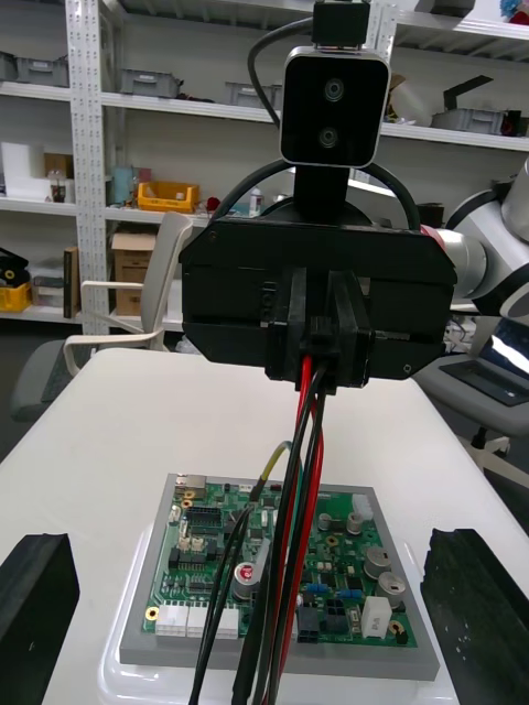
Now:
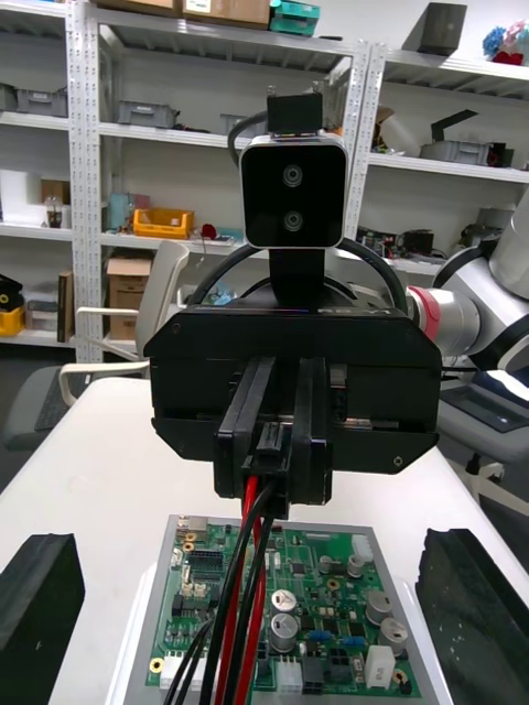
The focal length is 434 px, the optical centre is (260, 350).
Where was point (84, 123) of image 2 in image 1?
[86, 94]
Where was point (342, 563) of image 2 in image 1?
[341, 521]
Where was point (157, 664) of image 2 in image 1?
[152, 613]
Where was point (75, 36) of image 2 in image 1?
[74, 1]
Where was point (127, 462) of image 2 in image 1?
[130, 429]
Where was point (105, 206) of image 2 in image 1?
[109, 180]
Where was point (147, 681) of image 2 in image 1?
[142, 628]
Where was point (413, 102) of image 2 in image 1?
[425, 69]
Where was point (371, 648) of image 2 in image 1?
[368, 599]
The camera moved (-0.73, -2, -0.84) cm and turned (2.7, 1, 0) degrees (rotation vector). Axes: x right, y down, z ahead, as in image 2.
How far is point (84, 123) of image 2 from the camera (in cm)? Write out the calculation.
Match in image 1: (86, 94)
Lens distortion: small
Without the rotation = (86, 94) rotated by (-2.7, -1, 0) degrees = (82, 119)
Parallax in y = 119 - 123 = -4 px, too small to triangulate
Estimated depth ≈ 216.7 cm
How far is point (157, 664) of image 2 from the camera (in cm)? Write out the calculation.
Match in image 1: (152, 613)
Lens distortion: too large to triangulate
Estimated depth ≈ 27.9 cm
